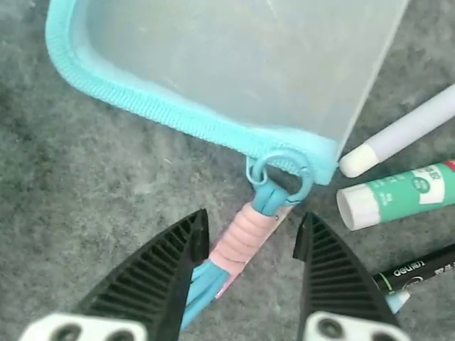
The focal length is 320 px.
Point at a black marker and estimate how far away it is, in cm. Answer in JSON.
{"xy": [419, 270], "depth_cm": 15.7}
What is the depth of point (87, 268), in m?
0.165
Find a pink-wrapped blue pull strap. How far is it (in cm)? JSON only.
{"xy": [245, 238], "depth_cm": 13.5}
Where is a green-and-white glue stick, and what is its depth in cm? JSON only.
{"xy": [398, 195], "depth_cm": 14.2}
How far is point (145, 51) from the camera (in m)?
0.146
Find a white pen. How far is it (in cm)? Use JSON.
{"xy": [405, 131], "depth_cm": 14.5}
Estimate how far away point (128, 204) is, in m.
0.159
